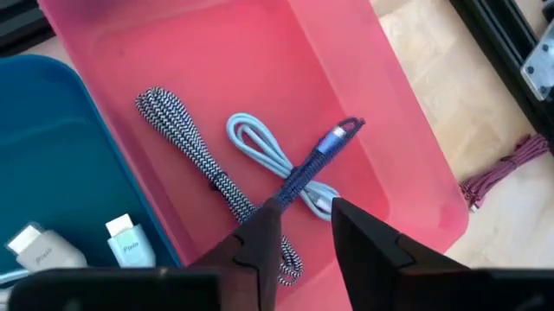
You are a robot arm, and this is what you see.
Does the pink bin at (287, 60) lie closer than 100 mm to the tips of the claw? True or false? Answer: false
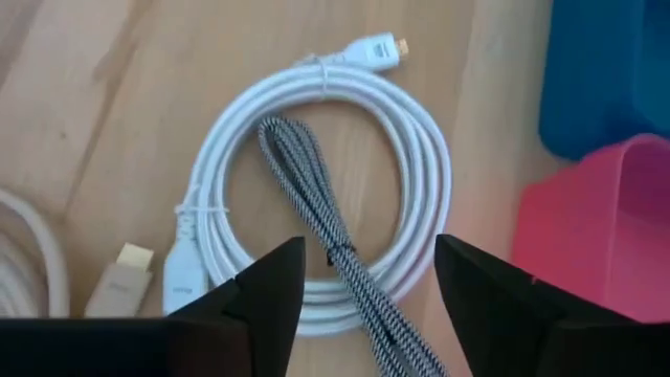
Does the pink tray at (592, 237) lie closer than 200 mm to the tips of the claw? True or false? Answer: true
